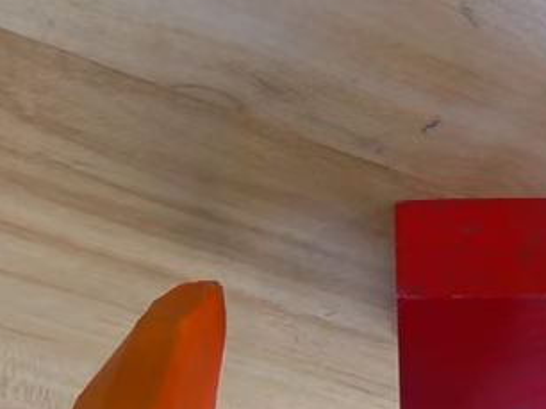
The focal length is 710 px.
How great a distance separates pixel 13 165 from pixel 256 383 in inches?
3.09

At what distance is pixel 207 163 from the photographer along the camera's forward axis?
0.16 metres

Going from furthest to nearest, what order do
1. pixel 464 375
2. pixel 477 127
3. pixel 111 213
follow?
pixel 111 213 → pixel 477 127 → pixel 464 375

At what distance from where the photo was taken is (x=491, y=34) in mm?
137

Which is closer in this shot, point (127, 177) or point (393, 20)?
point (393, 20)

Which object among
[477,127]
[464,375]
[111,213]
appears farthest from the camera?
[111,213]

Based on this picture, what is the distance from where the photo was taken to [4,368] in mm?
193

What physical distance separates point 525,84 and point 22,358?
5.62 inches

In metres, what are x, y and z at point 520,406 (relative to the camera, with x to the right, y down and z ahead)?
(0.045, 0.037, 0.120)

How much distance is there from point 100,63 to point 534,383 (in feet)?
0.35

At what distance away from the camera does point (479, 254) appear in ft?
0.41

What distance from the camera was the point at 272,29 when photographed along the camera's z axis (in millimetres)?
143

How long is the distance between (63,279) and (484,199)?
10.2cm

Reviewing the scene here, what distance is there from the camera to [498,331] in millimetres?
115

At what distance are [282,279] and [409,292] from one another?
0.186 feet

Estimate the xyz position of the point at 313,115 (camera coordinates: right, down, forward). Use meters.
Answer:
(0.009, -0.019, 0.150)

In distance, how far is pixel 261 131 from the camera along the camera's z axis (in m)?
0.15

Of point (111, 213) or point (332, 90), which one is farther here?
point (111, 213)

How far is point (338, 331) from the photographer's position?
0.17m

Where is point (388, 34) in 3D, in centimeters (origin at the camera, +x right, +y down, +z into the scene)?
(2.3, -3.3, 14.0)

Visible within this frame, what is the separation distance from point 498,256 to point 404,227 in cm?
2.1

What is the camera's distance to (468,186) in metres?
0.15
